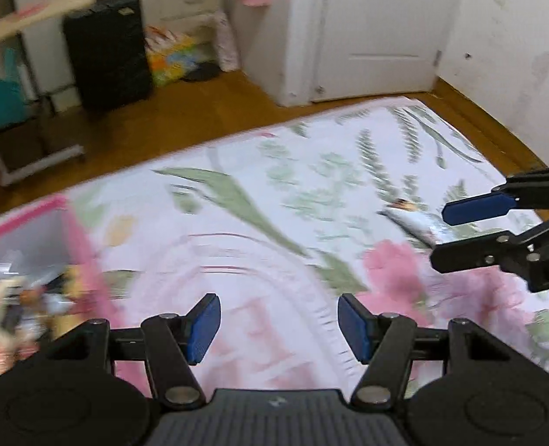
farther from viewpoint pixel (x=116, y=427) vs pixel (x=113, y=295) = pixel (x=113, y=295)
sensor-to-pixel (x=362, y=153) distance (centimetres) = 51
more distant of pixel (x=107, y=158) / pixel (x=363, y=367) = pixel (x=107, y=158)
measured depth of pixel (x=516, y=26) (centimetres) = 103
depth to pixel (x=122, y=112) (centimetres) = 136
